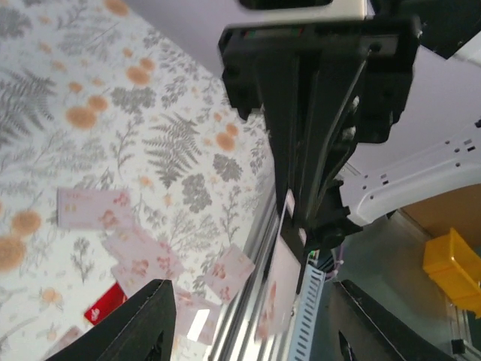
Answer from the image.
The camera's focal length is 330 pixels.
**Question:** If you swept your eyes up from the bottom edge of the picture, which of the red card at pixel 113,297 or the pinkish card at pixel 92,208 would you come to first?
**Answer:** The red card.

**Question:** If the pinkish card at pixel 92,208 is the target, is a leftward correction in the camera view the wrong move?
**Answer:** No.

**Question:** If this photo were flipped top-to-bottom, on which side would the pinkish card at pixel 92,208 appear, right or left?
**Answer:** Left.

